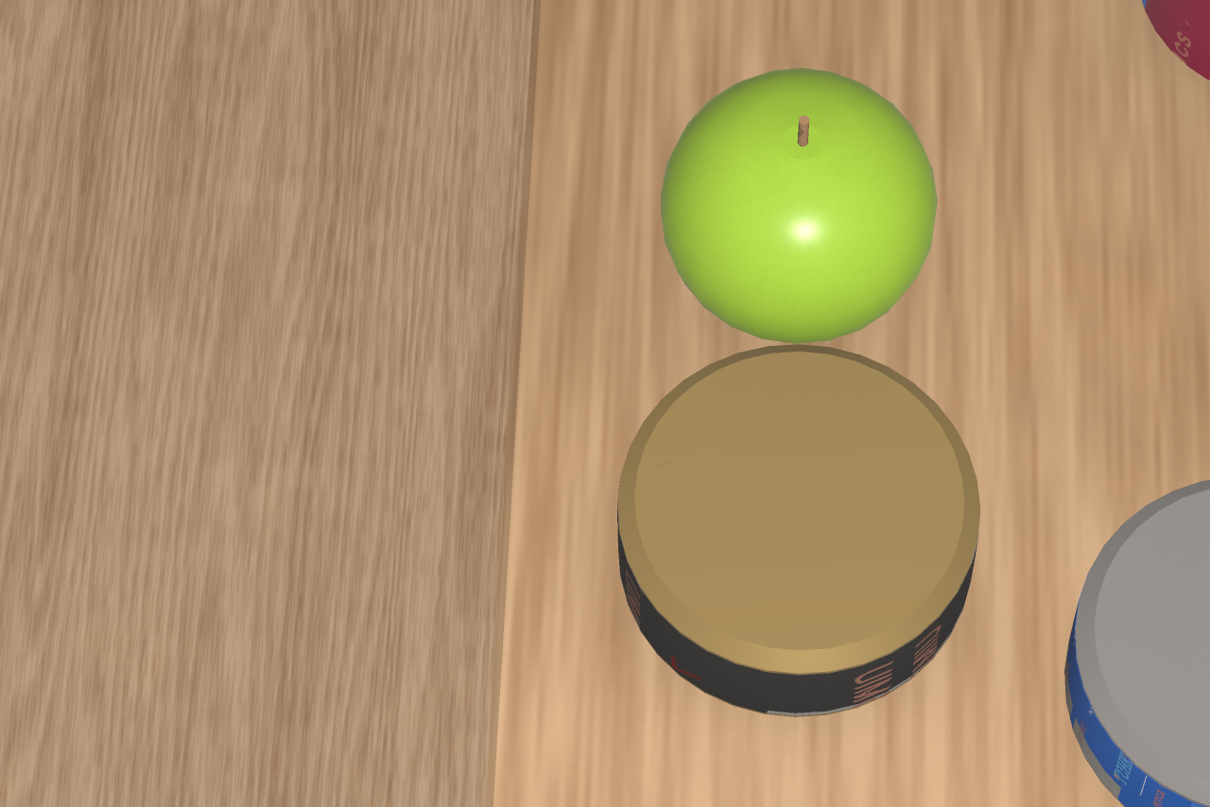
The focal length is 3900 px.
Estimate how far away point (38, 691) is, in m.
1.76
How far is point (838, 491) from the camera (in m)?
0.91
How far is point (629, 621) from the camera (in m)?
0.94
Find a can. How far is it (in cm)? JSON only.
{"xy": [797, 529], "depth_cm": 90.7}
